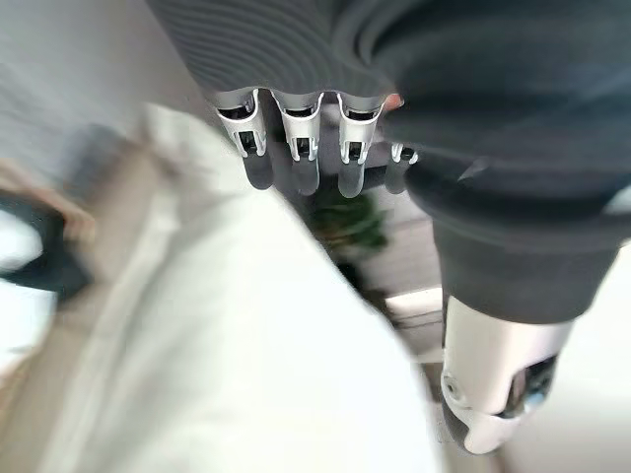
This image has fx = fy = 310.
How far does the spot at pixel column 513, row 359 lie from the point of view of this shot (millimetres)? 63
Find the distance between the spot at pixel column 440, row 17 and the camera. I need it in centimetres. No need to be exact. 5
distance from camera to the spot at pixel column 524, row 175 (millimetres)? 47
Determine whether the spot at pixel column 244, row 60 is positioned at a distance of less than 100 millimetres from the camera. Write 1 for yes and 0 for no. 1
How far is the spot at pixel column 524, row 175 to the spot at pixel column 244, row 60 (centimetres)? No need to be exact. 7
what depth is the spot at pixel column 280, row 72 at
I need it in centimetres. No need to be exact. 8
